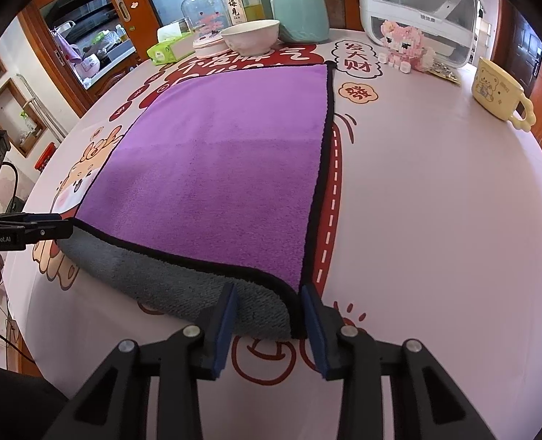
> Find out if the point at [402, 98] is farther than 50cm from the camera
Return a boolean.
false
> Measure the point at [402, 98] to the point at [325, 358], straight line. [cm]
The distance is about 29.7cm.
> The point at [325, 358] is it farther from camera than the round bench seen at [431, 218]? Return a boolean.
false
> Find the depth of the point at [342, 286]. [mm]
Roughly 130mm.
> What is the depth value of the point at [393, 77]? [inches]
9.7in from the camera.
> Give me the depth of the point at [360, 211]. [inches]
Its depth is about 6.0in.
